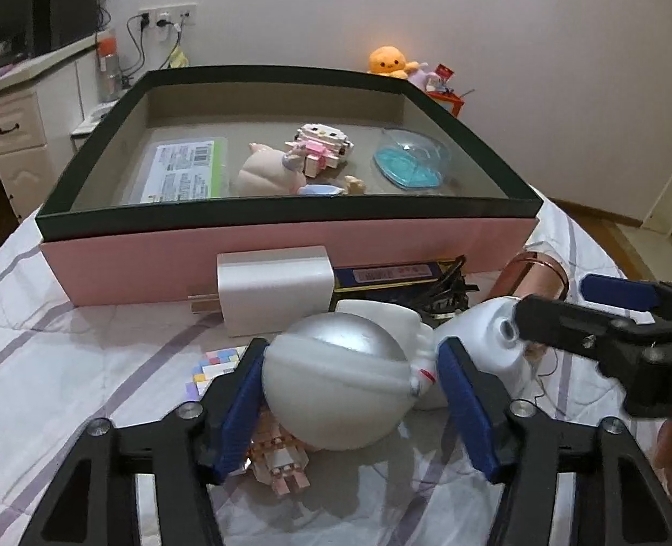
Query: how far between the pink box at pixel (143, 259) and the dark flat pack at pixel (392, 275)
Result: Approximately 4.8 in.
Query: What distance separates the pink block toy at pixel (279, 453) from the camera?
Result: Approximately 4.1 in.
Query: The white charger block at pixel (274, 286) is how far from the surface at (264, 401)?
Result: Approximately 2.0 in.
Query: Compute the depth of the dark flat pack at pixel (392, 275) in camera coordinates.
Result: Approximately 6.7 in.
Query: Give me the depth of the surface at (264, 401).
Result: Approximately 3.8 in.
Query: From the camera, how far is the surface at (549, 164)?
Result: Approximately 61.5 in.
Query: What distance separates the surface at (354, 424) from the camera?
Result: Approximately 3.4 in.
